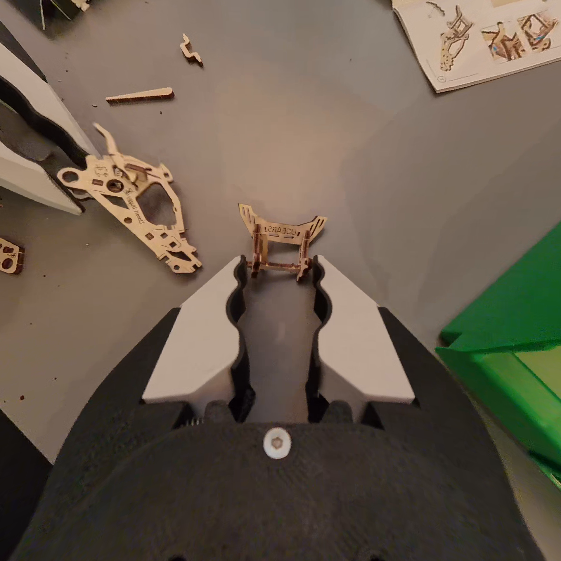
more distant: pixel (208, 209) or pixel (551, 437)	pixel (208, 209)
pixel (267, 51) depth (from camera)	192 millimeters
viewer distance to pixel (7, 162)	123 millimeters
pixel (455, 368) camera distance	115 millimeters
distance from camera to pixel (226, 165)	176 millimeters
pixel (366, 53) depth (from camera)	188 millimeters
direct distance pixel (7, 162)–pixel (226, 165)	118 millimeters
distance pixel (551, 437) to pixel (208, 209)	209 millimeters
